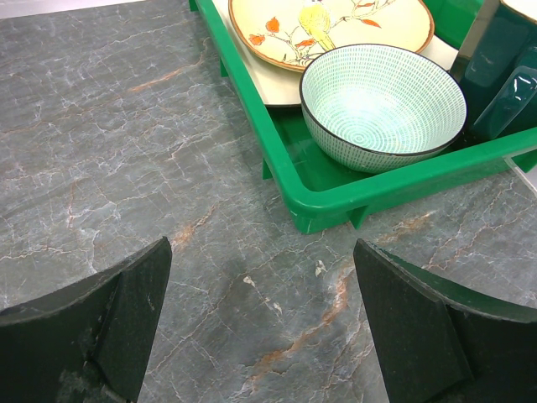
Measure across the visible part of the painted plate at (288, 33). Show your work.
Real size ≈ 17.9 cm
Edge pixels: (238, 35), (432, 35)
Apparent size = 432 - 238 = 194 px
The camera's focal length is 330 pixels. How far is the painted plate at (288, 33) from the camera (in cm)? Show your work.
Distance = focal length · real size / apparent size = 330 · 17.9 / 194 = 30.4 cm
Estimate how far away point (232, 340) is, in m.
0.194
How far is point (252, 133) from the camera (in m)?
0.283
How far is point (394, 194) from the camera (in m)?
0.185
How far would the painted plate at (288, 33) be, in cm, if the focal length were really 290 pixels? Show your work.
Distance = focal length · real size / apparent size = 290 · 17.9 / 194 = 26.8 cm
